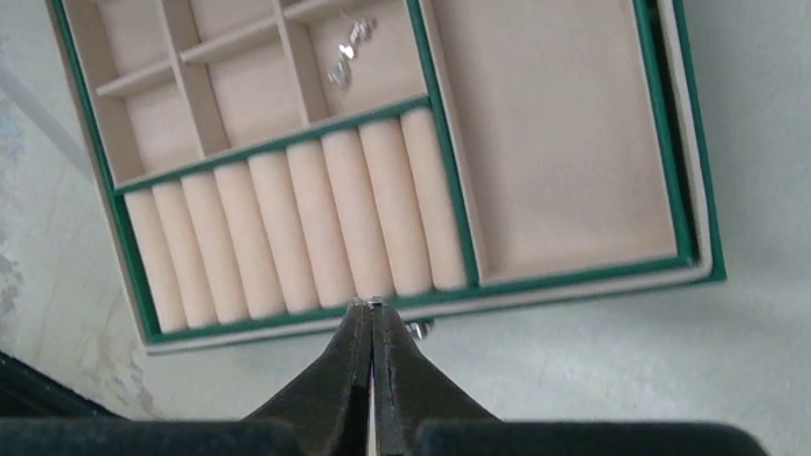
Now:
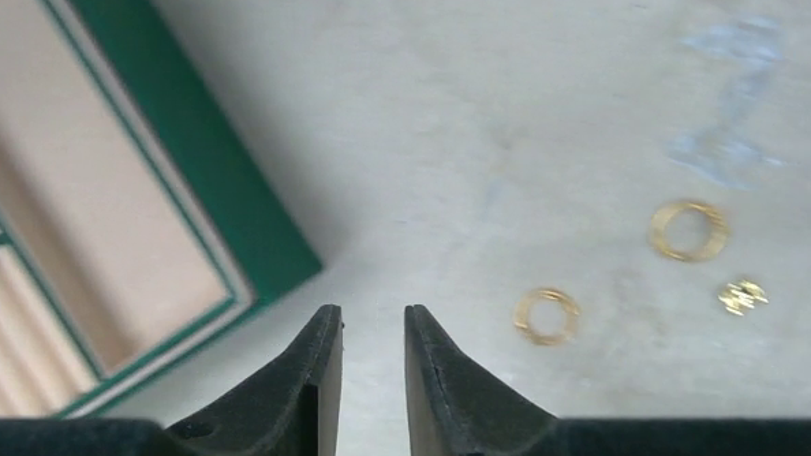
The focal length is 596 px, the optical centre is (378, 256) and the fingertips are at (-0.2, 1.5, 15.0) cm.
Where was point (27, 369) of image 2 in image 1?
[386, 242]
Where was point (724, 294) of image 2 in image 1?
out of view
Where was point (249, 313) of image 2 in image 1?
[698, 281]
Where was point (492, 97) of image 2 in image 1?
out of view
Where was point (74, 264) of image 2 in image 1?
[475, 153]
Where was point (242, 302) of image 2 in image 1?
[701, 267]
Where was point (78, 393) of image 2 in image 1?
[436, 289]
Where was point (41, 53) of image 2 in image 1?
out of view
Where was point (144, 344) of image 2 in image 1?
[519, 270]
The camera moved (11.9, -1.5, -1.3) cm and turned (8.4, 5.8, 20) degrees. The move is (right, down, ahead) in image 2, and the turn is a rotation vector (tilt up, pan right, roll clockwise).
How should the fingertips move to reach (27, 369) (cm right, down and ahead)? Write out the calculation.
Same point in image 1: (386, 242)
Lens distortion: small
Without the rotation = (386, 242) rotated by (-8.4, -5.8, -20) degrees = (336, 337)
Shift in x = 336 − 27 = 309 px
Pixels from centre = 336 − 378 = -42 px
Depth = (focal length × move right − pixels from centre × move ahead) / shift = (596 × 11.9 − (-42) × (-1.3)) / 309 = (7092.4 − 54.6) / 309 = 7037.8 / 309 = 22.8 cm
Right of the camera ≈ -13.6 cm
Down from the camera ≈ 4.4 cm
Offset = (right, down, depth) − fingertips = (-13.6, 4.4, 22.8) − (-0.2, 1.5, 15.0) = (-13.4, 2.9, 7.8) cm
Between the fingers? no
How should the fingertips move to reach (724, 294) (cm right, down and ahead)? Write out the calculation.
Same point in image 1: out of view, so can't triangulate
Estimated depth ≈ 21.9 cm
Right of the camera ≈ 12.9 cm
Down from the camera ≈ 1.4 cm
Offset = (right, down, depth) − fingertips = (12.9, 1.4, 21.9) − (-0.2, 1.5, 15.0) = (13.1, -0.1, 6.9) cm
Between the fingers? no
